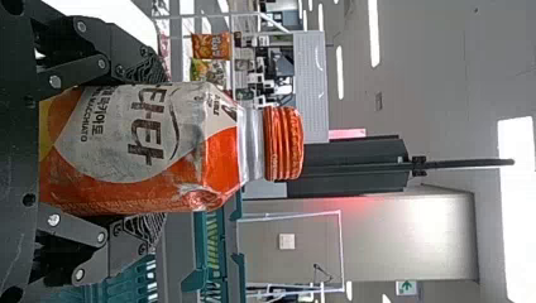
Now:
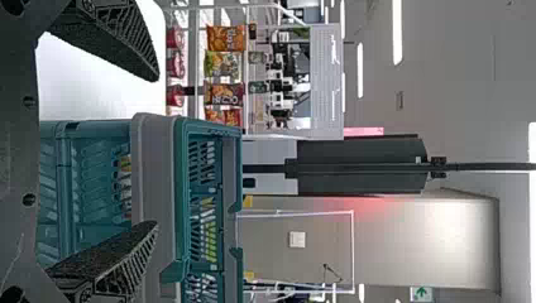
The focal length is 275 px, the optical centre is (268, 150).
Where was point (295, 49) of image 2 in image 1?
[275, 53]
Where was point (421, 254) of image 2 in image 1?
[405, 249]
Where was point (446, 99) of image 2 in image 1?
[423, 99]
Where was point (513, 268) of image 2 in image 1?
[489, 257]
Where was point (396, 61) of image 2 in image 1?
[374, 62]
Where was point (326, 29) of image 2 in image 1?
[309, 37]
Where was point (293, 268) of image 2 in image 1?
[284, 269]
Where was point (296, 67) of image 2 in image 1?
[277, 70]
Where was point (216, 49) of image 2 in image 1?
[202, 57]
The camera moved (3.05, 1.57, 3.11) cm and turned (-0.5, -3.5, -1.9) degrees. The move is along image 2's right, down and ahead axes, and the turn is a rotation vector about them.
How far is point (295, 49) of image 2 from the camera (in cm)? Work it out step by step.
Same point in image 1: (275, 53)
Lens distortion: small
Without the rotation = (275, 53) rotated by (0.5, 3.5, 1.9) degrees = (295, 50)
Disparity in y = 50 - 49 = 1 px, too small to triangulate
Depth ≈ 728.7 cm
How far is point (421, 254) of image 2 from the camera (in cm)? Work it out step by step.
Same point in image 1: (405, 249)
Lens distortion: small
Without the rotation = (405, 249) rotated by (0.5, 3.5, 1.9) degrees = (423, 254)
Disparity in x = 423 - 421 = 2 px, too small to triangulate
Depth ≈ 213.7 cm
